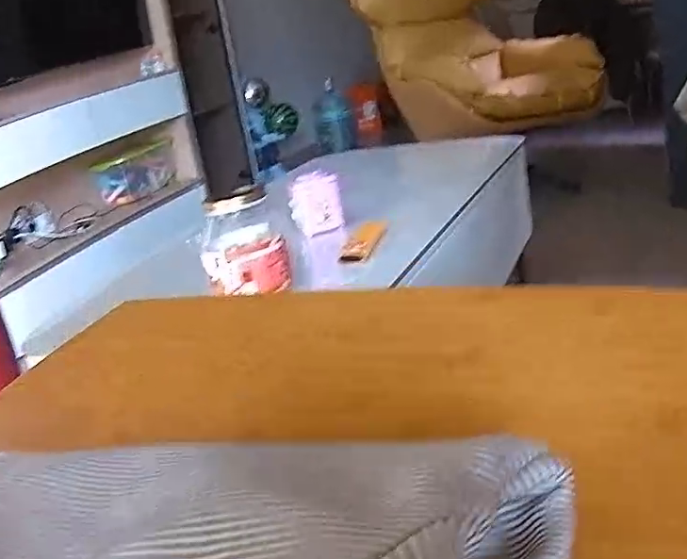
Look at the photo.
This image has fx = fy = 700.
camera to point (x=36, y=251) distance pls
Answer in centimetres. The depth is 242.5 cm.
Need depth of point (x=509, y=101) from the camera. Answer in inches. Point (x=509, y=101) sits about 87.3 in away.
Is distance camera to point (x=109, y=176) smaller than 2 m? nope
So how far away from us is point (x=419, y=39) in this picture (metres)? About 2.650 m.
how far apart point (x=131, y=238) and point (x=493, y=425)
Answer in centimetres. roughly 247.6 cm
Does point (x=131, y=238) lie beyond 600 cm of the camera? nope
